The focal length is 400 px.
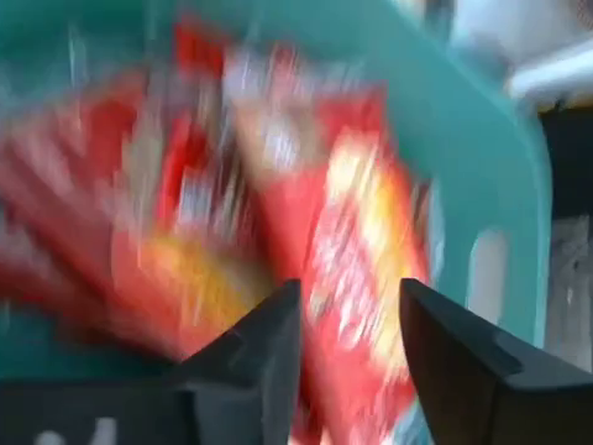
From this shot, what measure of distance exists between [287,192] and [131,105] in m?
0.068

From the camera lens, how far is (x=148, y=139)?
0.150 m

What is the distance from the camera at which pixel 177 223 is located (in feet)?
0.470

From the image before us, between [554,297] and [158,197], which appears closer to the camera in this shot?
[158,197]

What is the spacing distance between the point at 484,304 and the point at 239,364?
0.221 m

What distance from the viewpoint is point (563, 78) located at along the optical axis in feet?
6.402

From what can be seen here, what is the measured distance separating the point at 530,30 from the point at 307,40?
281.8 centimetres

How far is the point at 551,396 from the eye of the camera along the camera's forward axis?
4.7 centimetres

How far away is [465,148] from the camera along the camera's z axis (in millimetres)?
244

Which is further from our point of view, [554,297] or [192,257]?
[554,297]

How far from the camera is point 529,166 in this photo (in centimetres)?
23.0

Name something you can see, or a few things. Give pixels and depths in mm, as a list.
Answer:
- red bags [332, 235]: 158 mm
- teal wall [468, 148]: 243 mm

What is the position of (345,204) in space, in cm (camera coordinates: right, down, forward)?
(2.0, -0.7, 16.3)

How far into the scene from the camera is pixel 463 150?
0.245m

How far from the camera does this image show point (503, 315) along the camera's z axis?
23.1 cm

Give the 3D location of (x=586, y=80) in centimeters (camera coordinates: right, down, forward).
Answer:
(142.3, -69.4, 187.1)

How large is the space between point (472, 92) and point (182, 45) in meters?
0.143

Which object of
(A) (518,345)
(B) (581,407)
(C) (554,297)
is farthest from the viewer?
(C) (554,297)
